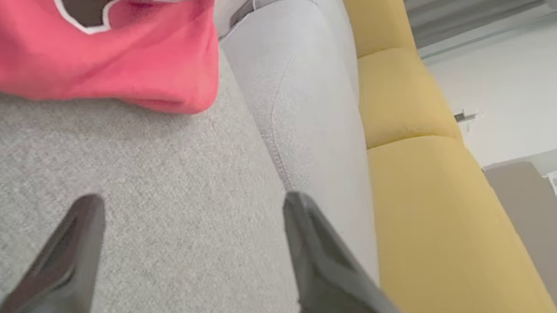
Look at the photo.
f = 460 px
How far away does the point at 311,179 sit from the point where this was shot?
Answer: It's about 684 millimetres away.
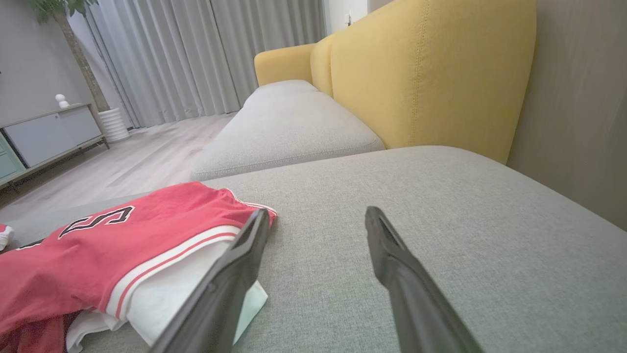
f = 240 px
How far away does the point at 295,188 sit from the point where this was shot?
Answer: It's about 361 millimetres away.
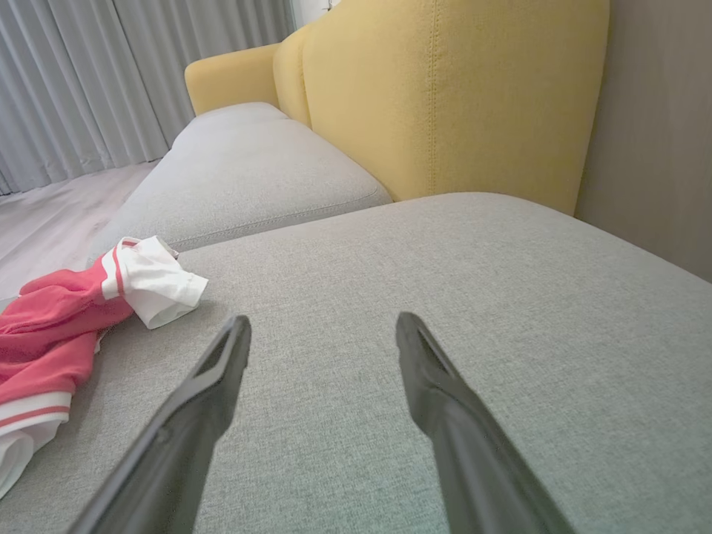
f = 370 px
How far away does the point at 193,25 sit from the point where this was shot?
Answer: It's about 2993 millimetres away.
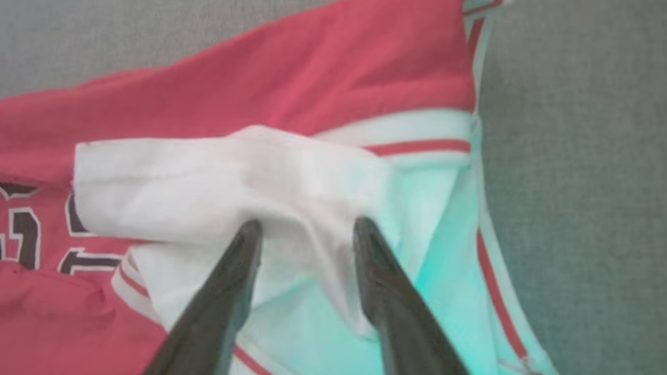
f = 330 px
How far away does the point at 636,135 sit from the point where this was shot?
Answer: It's about 126 millimetres away.
